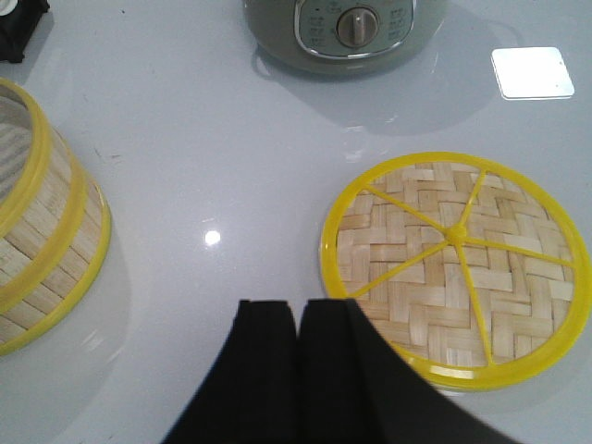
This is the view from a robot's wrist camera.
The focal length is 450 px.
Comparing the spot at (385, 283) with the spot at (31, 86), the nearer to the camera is the spot at (385, 283).
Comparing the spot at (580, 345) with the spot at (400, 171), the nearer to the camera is the spot at (580, 345).
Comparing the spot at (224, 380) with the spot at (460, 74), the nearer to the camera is the spot at (224, 380).
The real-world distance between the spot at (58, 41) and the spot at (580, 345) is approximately 68.8 cm.
